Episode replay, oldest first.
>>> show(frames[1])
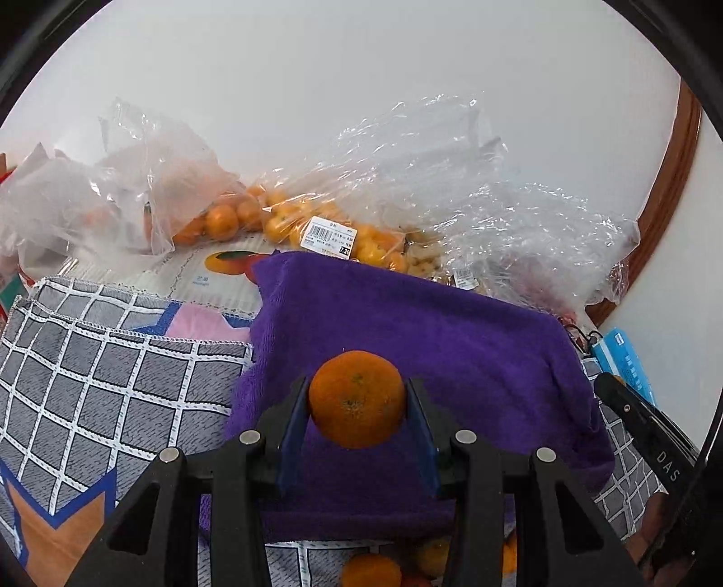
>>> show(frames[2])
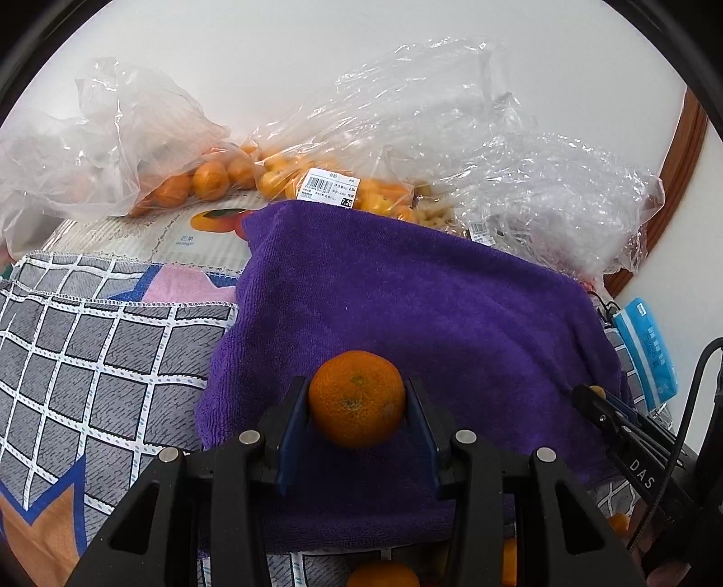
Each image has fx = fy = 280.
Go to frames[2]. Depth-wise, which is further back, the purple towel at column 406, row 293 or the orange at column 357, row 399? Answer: the purple towel
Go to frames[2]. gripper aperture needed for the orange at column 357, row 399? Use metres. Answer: about 0.039 m
